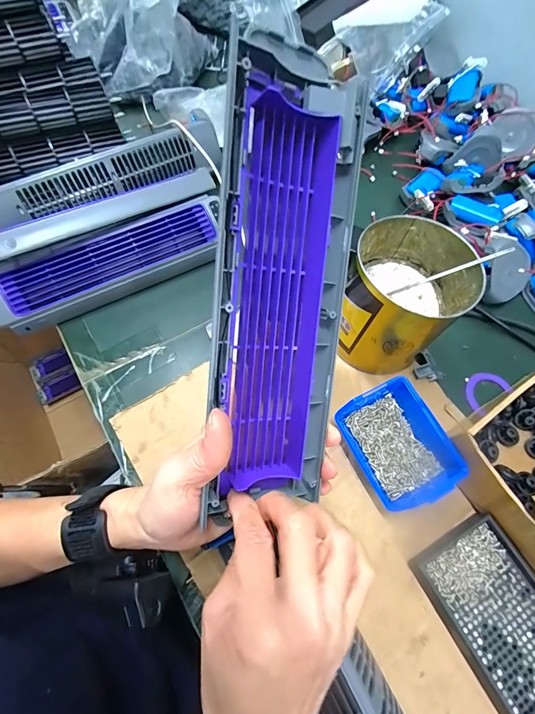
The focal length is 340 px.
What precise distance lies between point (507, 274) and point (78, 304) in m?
0.531

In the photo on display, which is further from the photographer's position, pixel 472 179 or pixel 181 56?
pixel 181 56

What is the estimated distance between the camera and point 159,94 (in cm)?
51.9

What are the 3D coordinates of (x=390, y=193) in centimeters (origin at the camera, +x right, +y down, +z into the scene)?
(19.4, -25.8, 54.1)

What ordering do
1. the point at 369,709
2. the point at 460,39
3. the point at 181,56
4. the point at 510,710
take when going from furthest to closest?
1. the point at 460,39
2. the point at 181,56
3. the point at 510,710
4. the point at 369,709

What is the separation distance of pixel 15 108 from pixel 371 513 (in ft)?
1.912

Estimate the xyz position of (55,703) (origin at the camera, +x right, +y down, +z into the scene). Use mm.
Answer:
(-118, 193, 191)

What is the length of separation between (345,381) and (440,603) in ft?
0.736

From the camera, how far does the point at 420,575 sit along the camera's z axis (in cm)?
31.0

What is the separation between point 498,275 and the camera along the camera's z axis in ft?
1.426

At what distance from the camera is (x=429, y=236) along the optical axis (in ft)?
1.188

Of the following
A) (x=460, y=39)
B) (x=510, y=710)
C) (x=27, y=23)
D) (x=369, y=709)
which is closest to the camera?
(x=369, y=709)

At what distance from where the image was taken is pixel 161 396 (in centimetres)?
37.5

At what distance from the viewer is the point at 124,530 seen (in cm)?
22.3

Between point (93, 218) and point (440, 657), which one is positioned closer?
point (440, 657)

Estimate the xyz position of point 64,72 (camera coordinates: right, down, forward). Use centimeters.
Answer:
(-24.6, -34.3, 41.3)

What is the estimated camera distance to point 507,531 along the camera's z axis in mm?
315

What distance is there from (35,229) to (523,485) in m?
0.574

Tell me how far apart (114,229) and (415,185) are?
0.429 m

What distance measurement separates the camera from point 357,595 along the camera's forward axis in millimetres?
190

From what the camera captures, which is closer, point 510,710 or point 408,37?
point 510,710

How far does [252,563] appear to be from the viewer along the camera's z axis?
6.91 inches

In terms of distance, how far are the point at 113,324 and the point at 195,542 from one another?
281 millimetres
